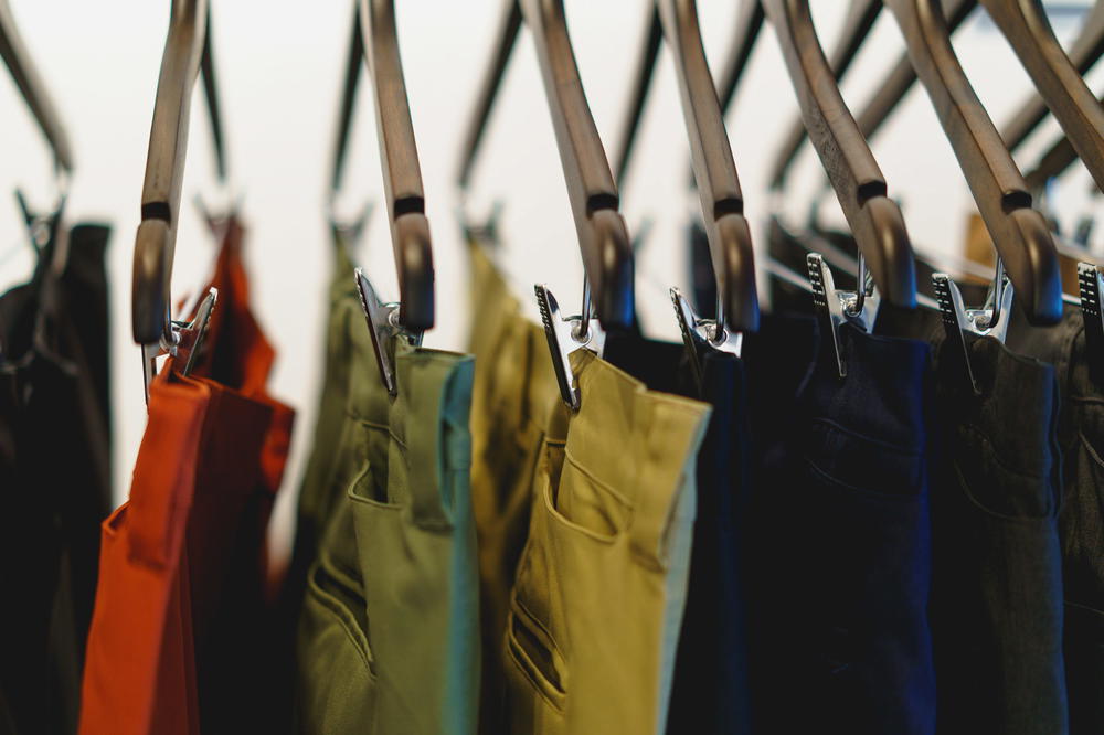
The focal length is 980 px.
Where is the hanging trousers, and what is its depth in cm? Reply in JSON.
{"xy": [503, 455], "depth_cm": 48.2}
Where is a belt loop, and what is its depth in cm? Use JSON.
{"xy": [665, 477], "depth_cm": 30.2}
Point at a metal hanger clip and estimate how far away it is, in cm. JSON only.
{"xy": [974, 317], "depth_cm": 39.0}
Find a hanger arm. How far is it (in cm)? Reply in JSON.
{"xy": [347, 104], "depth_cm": 50.9}
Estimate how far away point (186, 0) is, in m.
0.398
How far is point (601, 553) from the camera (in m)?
0.323
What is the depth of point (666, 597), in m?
0.297
